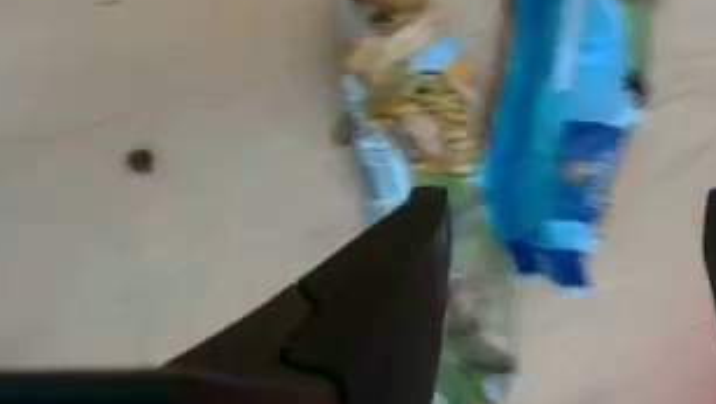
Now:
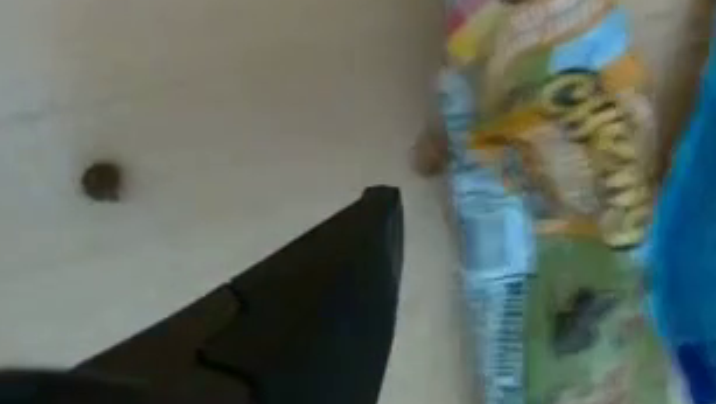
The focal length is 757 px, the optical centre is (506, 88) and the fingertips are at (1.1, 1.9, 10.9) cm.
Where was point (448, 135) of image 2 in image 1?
[351, 115]
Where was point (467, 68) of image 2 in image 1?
[359, 74]
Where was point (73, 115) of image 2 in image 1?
[119, 123]
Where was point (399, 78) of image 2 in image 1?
[317, 84]
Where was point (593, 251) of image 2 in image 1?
[443, 178]
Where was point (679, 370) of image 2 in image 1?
[509, 252]
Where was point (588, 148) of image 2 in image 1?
[437, 116]
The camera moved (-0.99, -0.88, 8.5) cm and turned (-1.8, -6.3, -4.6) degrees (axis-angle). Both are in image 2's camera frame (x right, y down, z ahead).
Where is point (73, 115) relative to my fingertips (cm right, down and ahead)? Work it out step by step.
In image 1: (119, 123)
Lens distortion: small
Without the rotation = (119, 123) rotated by (1.8, 6.3, 4.6) degrees = (218, 72)
Disparity in x = 218 - 73 = 145 px
Pixels from centre = 218 - 506 = -288 px
Depth = (focal length · move right - pixels from centre · move ahead) / disparity = (757 · (-0.99) - (-288) · 8.5) / 145 = (-749.43 - (-2448)) / 145 = 1698.57 / 145 = 11.7 cm
Right of the camera = (x - centre x) · depth / focal length = (73 - 506) · 11.7 / 757 = -6.7 cm
Down from the camera = (y - centre y) · depth / focal length = (115 - 88) · 11.7 / 757 = 0.4 cm
Offset = (right, down, depth) - fingertips = (-6.7, 0.4, 11.7) - (1.1, 1.9, 10.9) = (-7.8, -1.5, 0.8) cm
Is that point where the fingertips would close? no
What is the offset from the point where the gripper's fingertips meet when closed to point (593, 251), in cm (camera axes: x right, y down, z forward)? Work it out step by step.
In image 1: (443, 178)
Lens distortion: small
Without the rotation = (443, 178) rotated by (1.8, 6.3, 4.6) degrees = (520, 152)
Disparity in y = 152 - 251 = -99 px
Pixels from centre = 152 - 88 = 64 px
Depth = (focal length · move down - pixels from centre · move ahead) / disparity = (757 · (-0.88) - 64 · 8.5) / (-99) = (-666.16 - 544) / (-99) = -1210.16 / (-99) = 12.2 cm
Right of the camera = (x - centre x) · depth / focal length = (593 - 506) · 12.2 / 757 = 1.4 cm
Down from the camera = (y - centre y) · depth / focal length = (251 - 88) · 12.2 / 757 = 2.6 cm
Offset = (right, down, depth) - fingertips = (1.4, 2.6, 12.2) - (1.1, 1.9, 10.9) = (0.3, 0.7, 1.3) cm
Is that point where the fingertips would close? maybe
